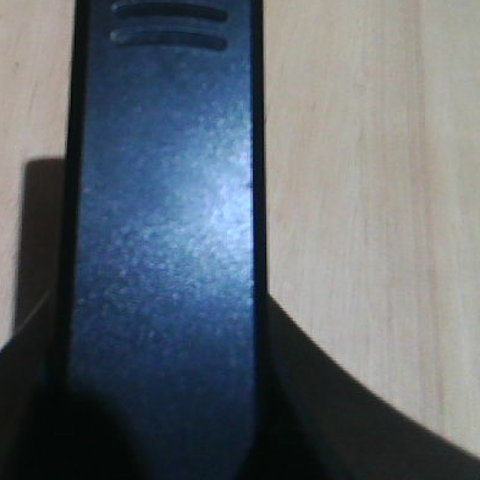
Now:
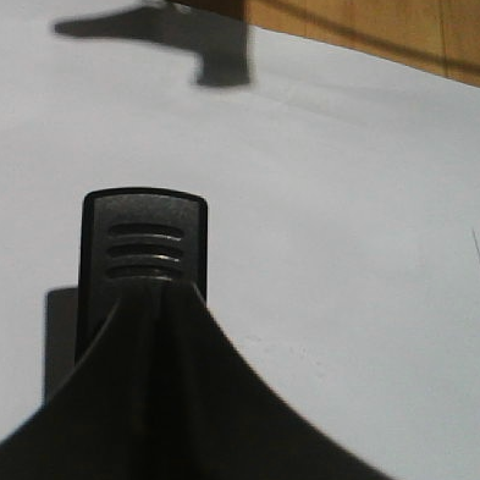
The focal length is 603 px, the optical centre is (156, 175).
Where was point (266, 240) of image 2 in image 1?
[319, 124]
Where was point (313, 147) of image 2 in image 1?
[372, 18]
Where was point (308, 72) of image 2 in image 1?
out of view
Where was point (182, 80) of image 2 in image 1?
out of view
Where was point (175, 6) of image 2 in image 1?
out of view
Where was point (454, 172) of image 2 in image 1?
out of view
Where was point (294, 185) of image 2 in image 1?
[351, 61]
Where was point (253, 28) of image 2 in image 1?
out of view
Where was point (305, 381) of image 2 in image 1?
[374, 292]
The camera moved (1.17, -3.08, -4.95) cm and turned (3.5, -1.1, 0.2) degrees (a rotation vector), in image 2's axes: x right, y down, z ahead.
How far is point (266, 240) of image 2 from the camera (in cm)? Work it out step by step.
Same point in image 1: (319, 124)
Lens distortion: small
With the camera's turn undone = (319, 124) rotated by (-3.5, 1.1, -0.2) degrees = (331, 160)
Parallax in y = 160 - 240 = -80 px
Pixels from centre = 160 - 175 = -15 px
Depth = (focal length * move down - pixels from centre * move ahead) / parallax = (603 * (-3.08) - (-15) * (-4.95)) / (-80) = (-1857.24 - 74.25) / (-80) = -1931.49 / (-80) = 24.1 cm
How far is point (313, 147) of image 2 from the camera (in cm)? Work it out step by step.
Same point in image 1: (372, 18)
Lens distortion: small
With the camera's turn undone = (372, 18) rotated by (-3.5, 1.1, -0.2) degrees = (382, 55)
Parallax in y = 55 - 147 = -92 px
Pixels from centre = 55 - 175 = -120 px
Depth = (focal length * move down - pixels from centre * move ahead) / parallax = (603 * (-3.08) - (-120) * (-4.95)) / (-92) = (-1857.24 - 594) / (-92) = -2451.24 / (-92) = 26.6 cm
